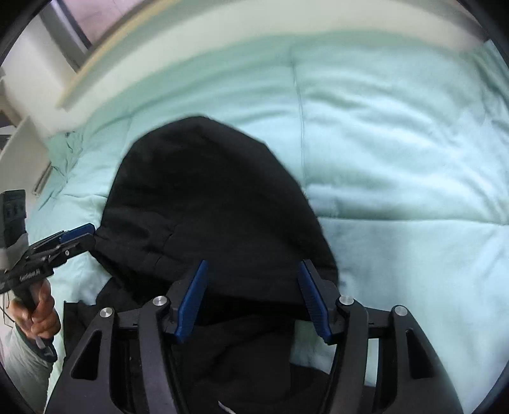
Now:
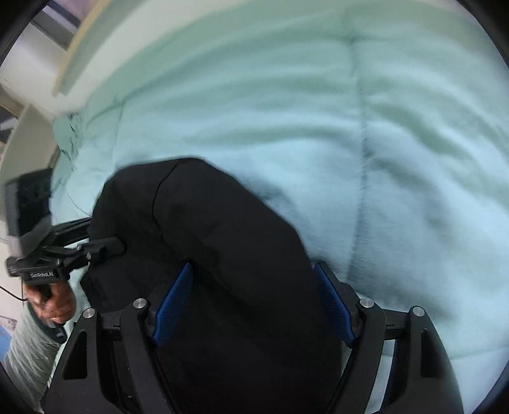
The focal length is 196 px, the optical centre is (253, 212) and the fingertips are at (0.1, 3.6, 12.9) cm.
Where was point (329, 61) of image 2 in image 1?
[280, 76]
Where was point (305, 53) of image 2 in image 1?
[265, 72]
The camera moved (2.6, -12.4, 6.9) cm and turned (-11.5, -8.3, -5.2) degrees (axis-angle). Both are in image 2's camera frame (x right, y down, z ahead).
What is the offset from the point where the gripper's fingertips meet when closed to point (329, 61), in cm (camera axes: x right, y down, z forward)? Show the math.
In image 1: (280, 76)
Lens distortion: too large to triangulate
Depth by eye ≈ 15.5 cm
Right of the camera ≈ 8.3 cm
Down from the camera ≈ -16.5 cm
From the fingertips = (right, down, depth) - fingertips = (8.3, -16.5, 15.5) - (0.1, 3.6, 12.9) = (8.2, -20.1, 2.6) cm
Between the fingers? no
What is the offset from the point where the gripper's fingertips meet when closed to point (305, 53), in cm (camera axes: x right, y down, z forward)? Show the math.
In image 1: (265, 72)
Lens distortion: too large to triangulate
Depth by eye ≈ 16.6 cm
Right of the camera ≈ 6.0 cm
Down from the camera ≈ -18.5 cm
From the fingertips = (right, down, depth) - fingertips = (6.0, -18.5, 16.6) - (0.1, 3.6, 12.9) = (5.9, -22.1, 3.7) cm
Between the fingers? no
